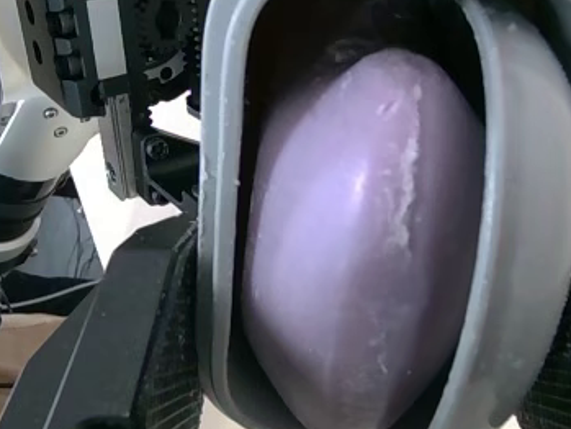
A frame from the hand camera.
Tell which is farther away: pixel 285,259 or pixel 28,176.
Answer:
My answer is pixel 28,176.
Distance, pixel 465,100 to pixel 97,302?
Answer:
~4.2 cm
What depth does the camera see pixel 346,305 at?
Answer:
Maybe 6.3 cm.
depth of pixel 97,302
Answer:
Depth: 6.4 cm.
How far is pixel 465,100 from me, looking through this camera?
Answer:
Estimated at 6.2 cm.
I want to know how far pixel 285,259 is from pixel 28,176.
Answer:
It comes to 22.9 cm.
What is the true 3D distance from pixel 404,58 to pixel 427,328?
Answer:
My estimate is 2.6 cm.
